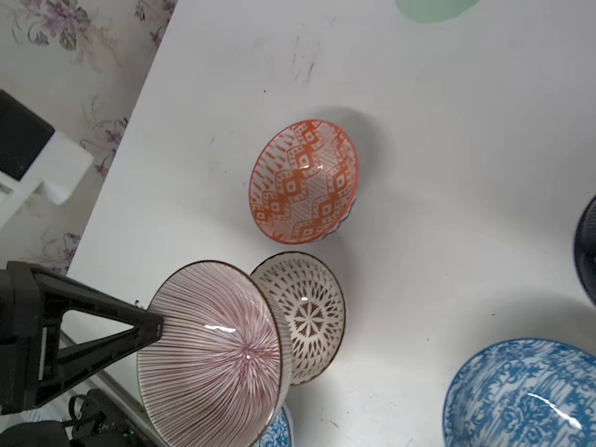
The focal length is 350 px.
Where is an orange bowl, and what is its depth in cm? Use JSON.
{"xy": [303, 181], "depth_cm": 38.4}
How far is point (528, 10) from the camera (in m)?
0.327
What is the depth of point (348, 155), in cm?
34.0
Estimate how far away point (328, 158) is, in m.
0.369
